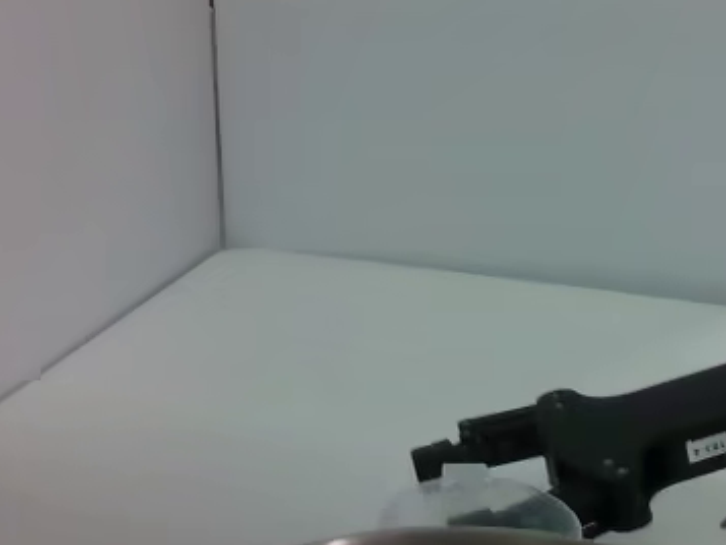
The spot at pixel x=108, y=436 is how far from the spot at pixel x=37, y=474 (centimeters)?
4.8 cm

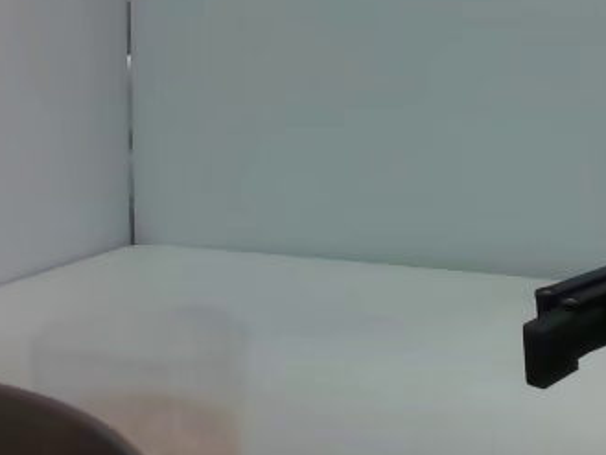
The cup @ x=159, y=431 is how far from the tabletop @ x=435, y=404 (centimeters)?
19.5 cm

